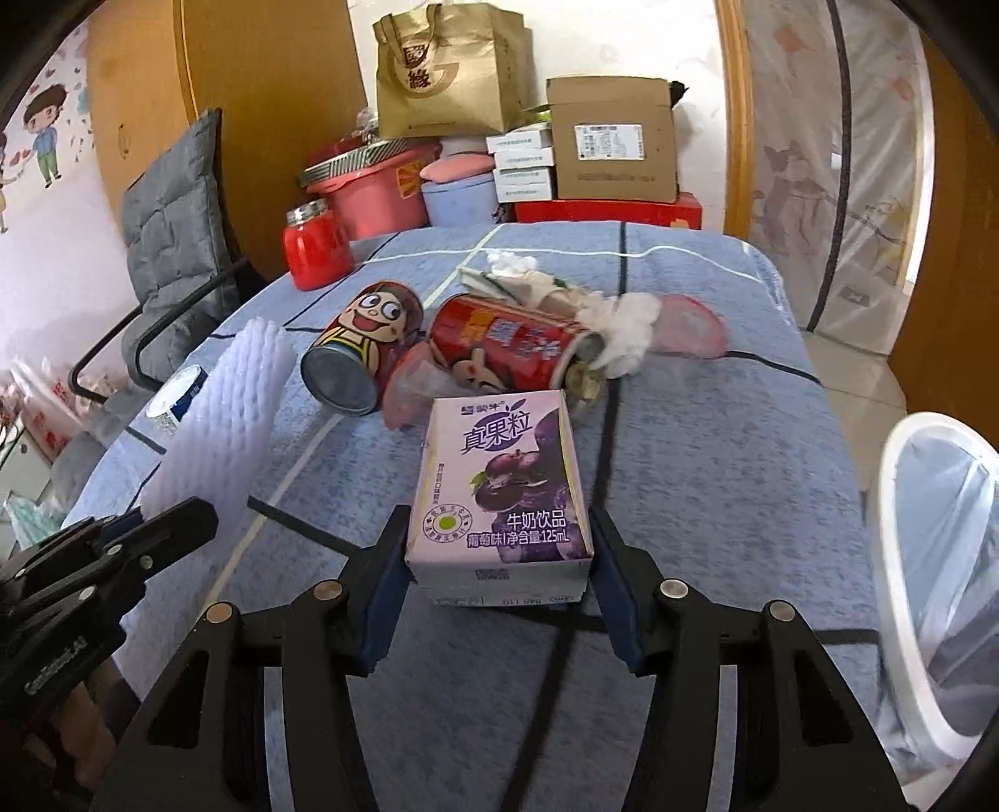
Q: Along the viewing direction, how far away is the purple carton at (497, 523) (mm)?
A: It's roughly 102 millimetres from the lens.
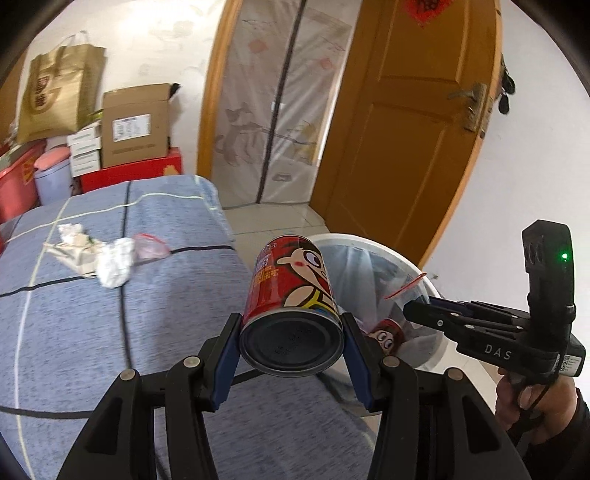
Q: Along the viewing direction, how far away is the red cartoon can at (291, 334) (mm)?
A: It's roughly 100 millimetres from the lens.
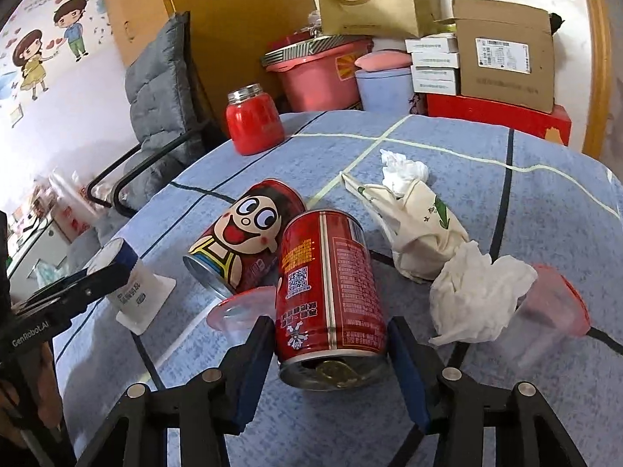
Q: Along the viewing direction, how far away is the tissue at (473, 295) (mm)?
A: It's roughly 105 millimetres from the lens.
